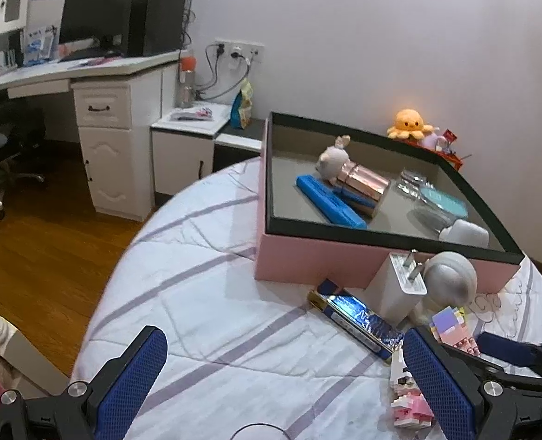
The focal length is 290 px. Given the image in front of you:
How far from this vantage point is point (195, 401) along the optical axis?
132mm

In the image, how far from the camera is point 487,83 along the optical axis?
103.1cm

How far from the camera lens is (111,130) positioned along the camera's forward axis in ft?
3.176

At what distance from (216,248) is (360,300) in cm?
12.4

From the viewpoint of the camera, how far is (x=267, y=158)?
10.05 inches

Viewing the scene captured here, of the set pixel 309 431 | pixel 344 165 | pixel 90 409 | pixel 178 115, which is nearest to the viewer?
pixel 90 409

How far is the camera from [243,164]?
352 millimetres

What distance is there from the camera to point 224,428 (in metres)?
0.122

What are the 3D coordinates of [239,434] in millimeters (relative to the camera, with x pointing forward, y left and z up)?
(121, 18, -113)

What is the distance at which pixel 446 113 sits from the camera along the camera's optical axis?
3.923 feet

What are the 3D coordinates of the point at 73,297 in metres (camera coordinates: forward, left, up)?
(0.881, 0.767, -0.277)

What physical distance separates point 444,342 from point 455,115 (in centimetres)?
148.0

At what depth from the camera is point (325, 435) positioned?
4.95 inches

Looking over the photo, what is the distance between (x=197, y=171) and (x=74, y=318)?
792mm

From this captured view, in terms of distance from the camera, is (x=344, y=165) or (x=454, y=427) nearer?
(x=454, y=427)

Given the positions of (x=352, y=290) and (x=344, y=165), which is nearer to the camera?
(x=352, y=290)

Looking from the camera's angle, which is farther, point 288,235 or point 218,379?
point 288,235

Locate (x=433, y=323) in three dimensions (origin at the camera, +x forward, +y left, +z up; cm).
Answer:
(15.9, -10.8, -6.7)

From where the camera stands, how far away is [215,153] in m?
1.170

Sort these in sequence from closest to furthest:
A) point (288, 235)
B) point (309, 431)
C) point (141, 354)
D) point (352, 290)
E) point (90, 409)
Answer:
point (90, 409) < point (141, 354) < point (309, 431) < point (288, 235) < point (352, 290)

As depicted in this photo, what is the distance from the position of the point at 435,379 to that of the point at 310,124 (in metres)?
0.350

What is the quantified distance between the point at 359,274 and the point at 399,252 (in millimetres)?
36

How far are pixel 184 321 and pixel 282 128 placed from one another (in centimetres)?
28.4
